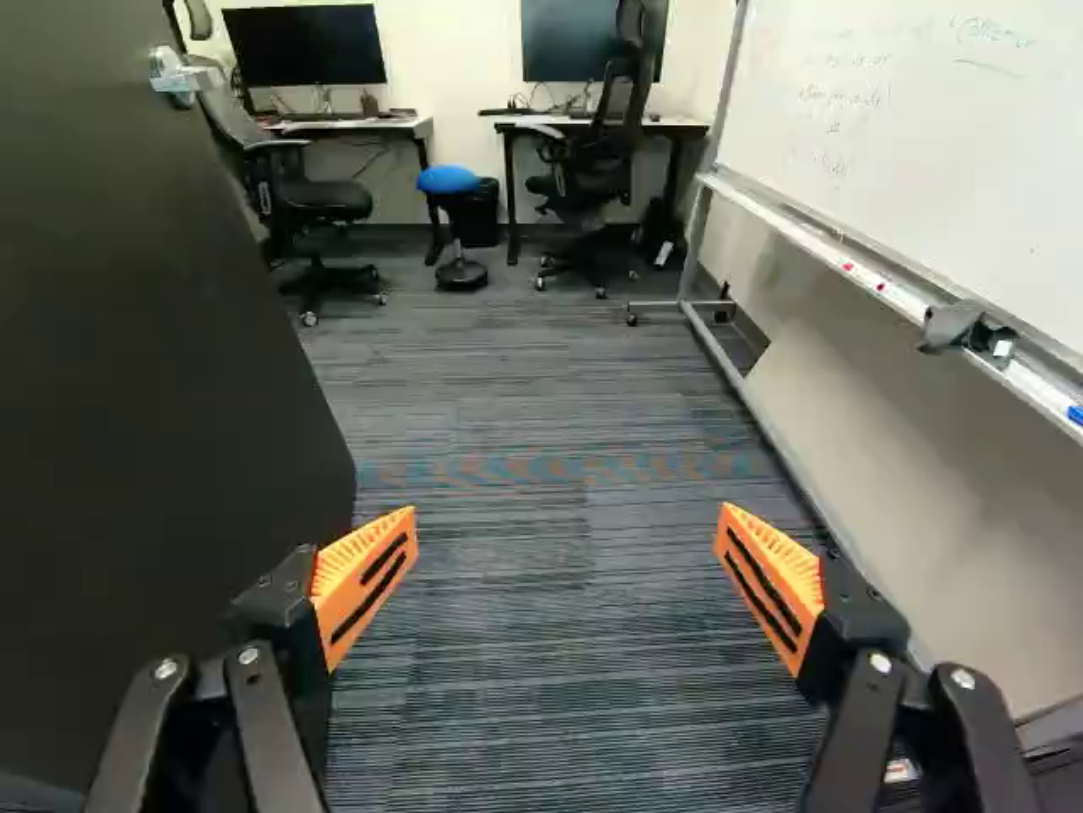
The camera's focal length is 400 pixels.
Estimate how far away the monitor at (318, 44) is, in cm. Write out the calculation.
Real span ~ 81.6 cm
Edge pixels: (235, 47), (380, 43)
Span in pixels = sqrt((380 - 235)**2 + (47 - 43)**2) = 145 px
Distance = focal length * real span / span in pixels = 400 * 81.6 / 145 = 225.1 cm
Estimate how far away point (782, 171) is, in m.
1.209
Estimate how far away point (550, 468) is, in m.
1.358
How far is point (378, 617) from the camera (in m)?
0.988
